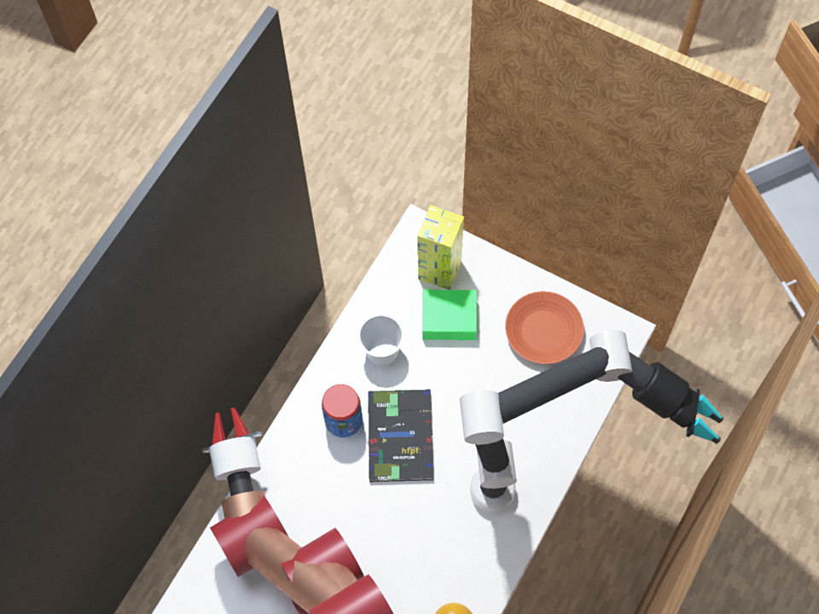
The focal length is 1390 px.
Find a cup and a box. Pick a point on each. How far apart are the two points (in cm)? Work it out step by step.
Cup: at (380, 338), depth ≈ 264.0 cm
Box: at (449, 315), depth ≈ 261.6 cm
Gap across the image ≈ 13.6 cm
Depth gap = 264.0 - 261.6 = 2.4 cm
Straight-line distance = sqrt(gap across the image^2 + depth gap^2) = sqrt(13.6^2 + 2.4^2) = 13.8 cm
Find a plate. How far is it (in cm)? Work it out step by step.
Location: (544, 327)
Opposite edges: (518, 353), (570, 301)
Size in pixels = sqrt((570 - 518)^2 + (353 - 301)^2) = 74 px
Physical size ≈ 14.6 cm
Distance = focal length * physical size / size in pixels = 1390 * 14.6 / 74 = 274.2 cm
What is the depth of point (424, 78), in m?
3.69
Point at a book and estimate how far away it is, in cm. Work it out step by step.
Location: (400, 435)
Opposite edges: (398, 389), (401, 480)
Size in pixels = sqrt((401 - 398)^2 + (480 - 389)^2) = 91 px
Physical size ≈ 17.1 cm
Distance = focal length * physical size / size in pixels = 1390 * 17.1 / 91 = 261.2 cm
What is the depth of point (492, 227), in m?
3.27
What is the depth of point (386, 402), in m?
2.58
